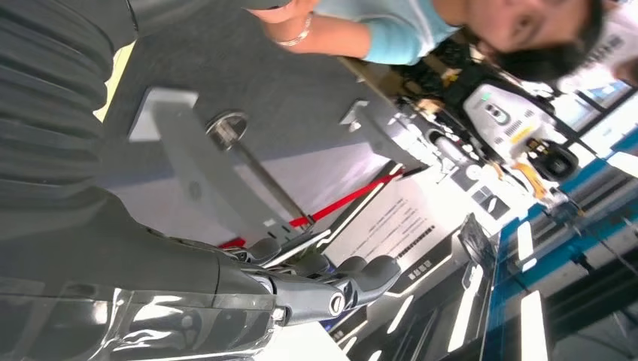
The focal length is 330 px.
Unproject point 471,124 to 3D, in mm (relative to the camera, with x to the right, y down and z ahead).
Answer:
(861, -339, 1808)

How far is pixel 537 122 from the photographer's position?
1.620 m

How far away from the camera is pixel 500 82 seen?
65.87 inches

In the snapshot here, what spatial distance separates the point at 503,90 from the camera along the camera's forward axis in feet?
5.452

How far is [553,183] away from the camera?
1665mm

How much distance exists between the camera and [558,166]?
1655mm

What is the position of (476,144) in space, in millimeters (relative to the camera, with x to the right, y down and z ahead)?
(899, -232, 1825)

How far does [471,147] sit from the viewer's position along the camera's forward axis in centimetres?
185.1

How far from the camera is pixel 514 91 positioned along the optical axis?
1.646 m

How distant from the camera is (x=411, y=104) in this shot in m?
2.021

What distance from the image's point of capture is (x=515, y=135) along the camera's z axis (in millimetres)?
1667

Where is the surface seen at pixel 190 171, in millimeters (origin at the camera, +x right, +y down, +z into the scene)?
(-582, -63, 1481)
